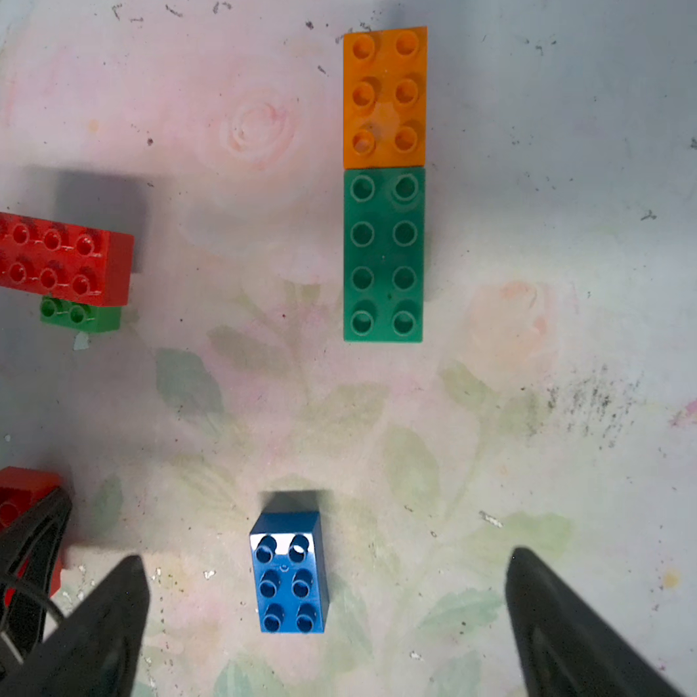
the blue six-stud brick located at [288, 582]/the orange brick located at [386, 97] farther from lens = blue six-stud brick
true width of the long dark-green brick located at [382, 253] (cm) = 3.1
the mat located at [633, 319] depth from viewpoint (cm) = 19.8
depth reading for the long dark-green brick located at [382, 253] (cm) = 17.4
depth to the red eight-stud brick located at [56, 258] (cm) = 20.0
